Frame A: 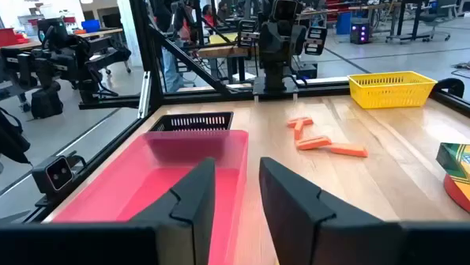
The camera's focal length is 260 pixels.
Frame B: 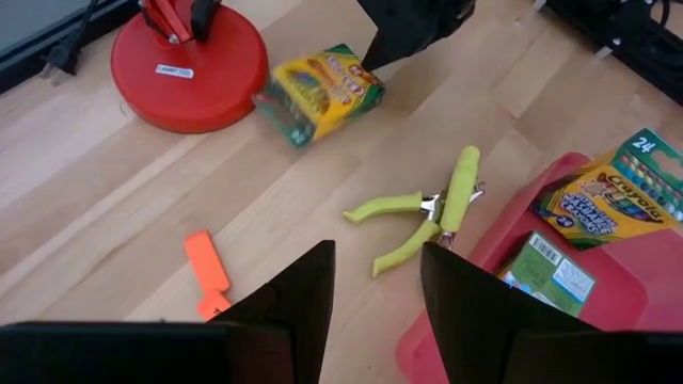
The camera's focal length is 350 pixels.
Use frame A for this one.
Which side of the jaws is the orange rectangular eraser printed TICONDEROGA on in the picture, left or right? right
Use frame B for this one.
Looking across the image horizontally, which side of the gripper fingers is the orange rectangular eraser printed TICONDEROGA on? left
